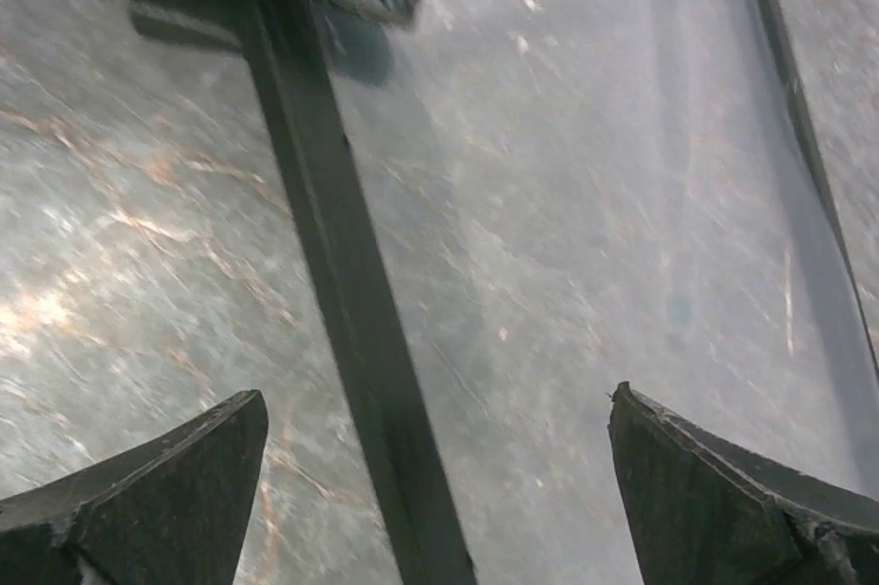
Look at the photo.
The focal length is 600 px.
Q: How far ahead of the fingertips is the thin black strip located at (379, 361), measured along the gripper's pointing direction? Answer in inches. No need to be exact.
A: 4in
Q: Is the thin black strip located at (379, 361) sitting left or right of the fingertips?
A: left
